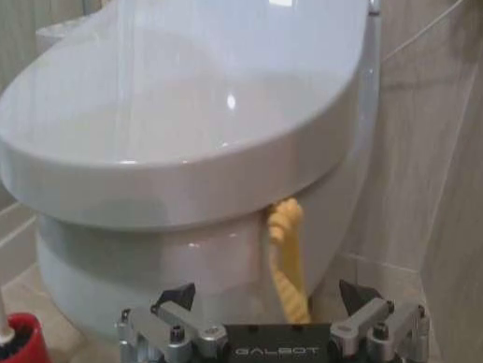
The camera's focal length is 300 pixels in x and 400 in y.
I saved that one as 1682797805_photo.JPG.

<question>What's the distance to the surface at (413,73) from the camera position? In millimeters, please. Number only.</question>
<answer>737</answer>
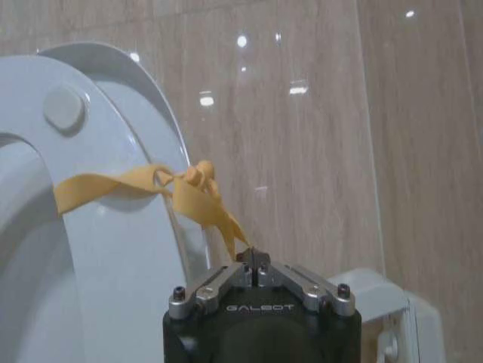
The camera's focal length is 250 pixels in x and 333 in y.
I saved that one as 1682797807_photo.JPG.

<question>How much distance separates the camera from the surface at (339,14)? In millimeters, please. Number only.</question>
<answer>599</answer>
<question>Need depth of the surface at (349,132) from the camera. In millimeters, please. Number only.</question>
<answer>566</answer>
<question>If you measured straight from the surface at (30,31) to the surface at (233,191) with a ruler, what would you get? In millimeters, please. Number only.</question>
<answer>598</answer>
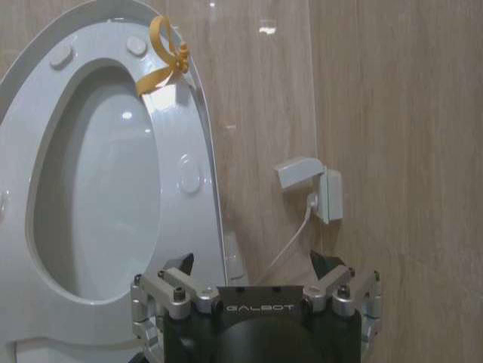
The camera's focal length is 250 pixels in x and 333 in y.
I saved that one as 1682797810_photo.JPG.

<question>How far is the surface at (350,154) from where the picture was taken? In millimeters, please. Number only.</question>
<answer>550</answer>
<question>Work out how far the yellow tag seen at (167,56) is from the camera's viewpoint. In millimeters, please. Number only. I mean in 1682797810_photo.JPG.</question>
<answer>378</answer>
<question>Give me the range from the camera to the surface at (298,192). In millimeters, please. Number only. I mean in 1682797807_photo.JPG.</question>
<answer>558</answer>
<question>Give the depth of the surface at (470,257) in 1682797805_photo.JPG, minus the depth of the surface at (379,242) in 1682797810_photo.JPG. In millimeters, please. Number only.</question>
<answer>146</answer>
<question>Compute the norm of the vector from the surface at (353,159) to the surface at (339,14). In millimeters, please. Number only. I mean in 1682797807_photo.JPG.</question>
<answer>275</answer>
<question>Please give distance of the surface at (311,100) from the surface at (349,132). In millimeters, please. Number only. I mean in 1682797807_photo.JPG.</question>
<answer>103</answer>
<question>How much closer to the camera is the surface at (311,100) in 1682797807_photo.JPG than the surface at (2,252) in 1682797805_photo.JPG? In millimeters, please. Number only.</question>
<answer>168</answer>
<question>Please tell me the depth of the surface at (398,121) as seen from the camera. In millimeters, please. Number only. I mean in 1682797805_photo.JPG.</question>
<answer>778</answer>
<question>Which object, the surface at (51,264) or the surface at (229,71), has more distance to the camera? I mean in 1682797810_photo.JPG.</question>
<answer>surface at (229,71)</answer>
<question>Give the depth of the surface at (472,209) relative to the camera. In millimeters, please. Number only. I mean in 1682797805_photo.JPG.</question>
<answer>627</answer>
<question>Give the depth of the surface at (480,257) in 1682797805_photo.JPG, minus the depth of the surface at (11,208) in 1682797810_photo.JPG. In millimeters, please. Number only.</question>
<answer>220</answer>
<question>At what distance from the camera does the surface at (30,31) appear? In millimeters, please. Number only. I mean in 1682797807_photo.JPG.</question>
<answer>604</answer>
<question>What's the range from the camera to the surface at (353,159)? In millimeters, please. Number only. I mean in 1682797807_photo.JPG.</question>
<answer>559</answer>
